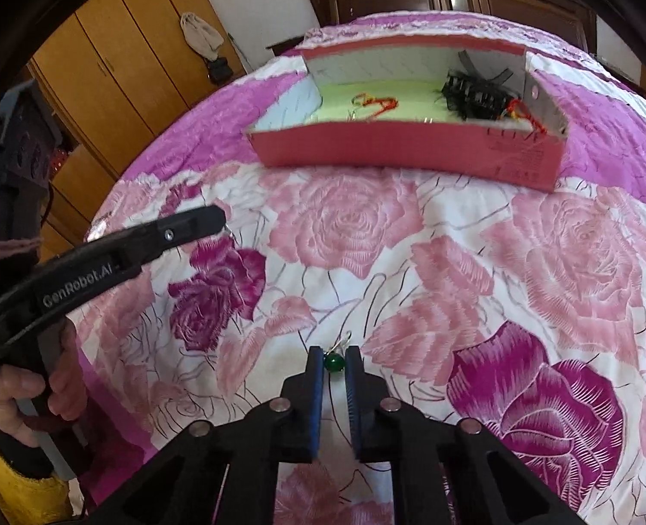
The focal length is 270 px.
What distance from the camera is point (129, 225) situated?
0.295 meters

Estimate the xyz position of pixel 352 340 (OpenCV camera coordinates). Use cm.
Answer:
(1.5, 4.0, 12.9)

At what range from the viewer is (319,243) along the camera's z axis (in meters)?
0.174

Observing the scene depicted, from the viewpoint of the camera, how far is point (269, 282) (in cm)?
16.7

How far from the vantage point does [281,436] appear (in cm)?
6.5

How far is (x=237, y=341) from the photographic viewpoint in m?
0.149

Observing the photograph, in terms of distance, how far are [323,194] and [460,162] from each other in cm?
10.7

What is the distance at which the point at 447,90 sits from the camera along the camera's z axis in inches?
8.31

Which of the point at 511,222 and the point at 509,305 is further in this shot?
the point at 511,222

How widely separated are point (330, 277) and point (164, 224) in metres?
0.098

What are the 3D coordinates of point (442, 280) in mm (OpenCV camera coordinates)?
(64, 9, 131)

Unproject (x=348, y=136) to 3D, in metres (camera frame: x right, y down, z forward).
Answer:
(0.018, -0.097, 0.184)

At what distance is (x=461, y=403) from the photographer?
0.298 feet

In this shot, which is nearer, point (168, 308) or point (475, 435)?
point (475, 435)

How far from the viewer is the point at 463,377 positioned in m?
0.097

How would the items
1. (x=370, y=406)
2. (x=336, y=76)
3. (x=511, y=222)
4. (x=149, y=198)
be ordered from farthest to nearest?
(x=149, y=198) > (x=336, y=76) > (x=511, y=222) > (x=370, y=406)

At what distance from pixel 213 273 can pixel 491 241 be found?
192 mm

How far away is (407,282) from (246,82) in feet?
2.400

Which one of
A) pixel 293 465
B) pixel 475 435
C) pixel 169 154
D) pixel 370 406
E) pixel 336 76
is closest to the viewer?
pixel 475 435

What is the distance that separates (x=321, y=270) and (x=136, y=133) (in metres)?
1.967

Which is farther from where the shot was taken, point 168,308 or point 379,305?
point 168,308

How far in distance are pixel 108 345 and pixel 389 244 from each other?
0.248 m

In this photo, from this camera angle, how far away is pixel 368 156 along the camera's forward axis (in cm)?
19.6
